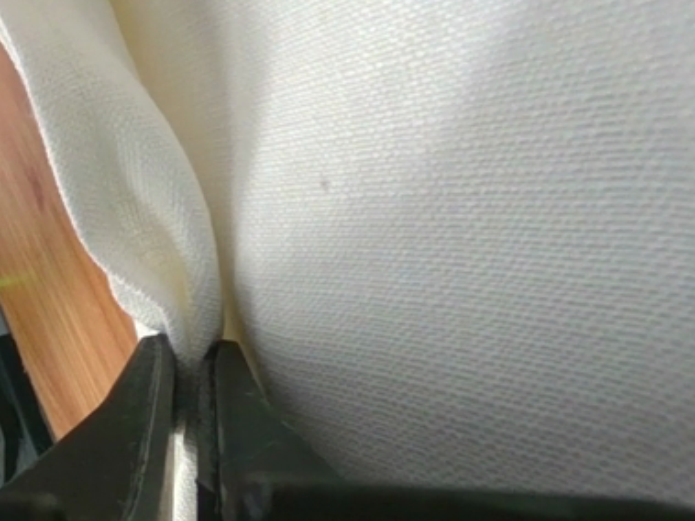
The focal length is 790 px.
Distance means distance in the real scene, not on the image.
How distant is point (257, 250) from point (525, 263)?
0.06 m

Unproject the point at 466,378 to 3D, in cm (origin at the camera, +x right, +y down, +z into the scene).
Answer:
(1.5, 1.6, 10.9)

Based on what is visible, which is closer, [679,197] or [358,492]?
[358,492]

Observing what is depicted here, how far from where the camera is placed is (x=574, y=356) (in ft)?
0.31

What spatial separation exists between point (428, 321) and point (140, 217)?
0.05m

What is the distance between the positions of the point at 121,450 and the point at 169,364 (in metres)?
0.04

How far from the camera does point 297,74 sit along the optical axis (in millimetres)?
122

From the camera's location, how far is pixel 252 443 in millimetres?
93

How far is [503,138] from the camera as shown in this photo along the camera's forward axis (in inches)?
3.73

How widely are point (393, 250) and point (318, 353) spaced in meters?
0.03

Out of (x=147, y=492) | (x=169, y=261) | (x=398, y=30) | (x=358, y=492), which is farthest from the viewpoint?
(x=169, y=261)

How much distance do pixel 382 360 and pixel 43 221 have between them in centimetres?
18.0

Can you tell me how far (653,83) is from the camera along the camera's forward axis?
80 mm

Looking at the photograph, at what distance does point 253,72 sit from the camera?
132 mm

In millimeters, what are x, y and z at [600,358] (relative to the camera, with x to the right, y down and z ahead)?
(26, 11, 92)

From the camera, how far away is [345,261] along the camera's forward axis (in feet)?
0.40

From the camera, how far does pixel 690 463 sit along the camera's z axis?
0.09m

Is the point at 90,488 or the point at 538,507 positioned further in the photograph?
the point at 90,488

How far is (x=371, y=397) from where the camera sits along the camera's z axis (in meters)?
0.13

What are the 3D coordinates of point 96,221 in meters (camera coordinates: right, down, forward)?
(-0.043, -0.007, 0.130)

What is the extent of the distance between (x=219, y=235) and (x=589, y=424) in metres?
0.07

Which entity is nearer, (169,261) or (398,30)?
(398,30)

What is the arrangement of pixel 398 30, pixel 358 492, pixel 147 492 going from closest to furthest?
pixel 358 492 → pixel 147 492 → pixel 398 30
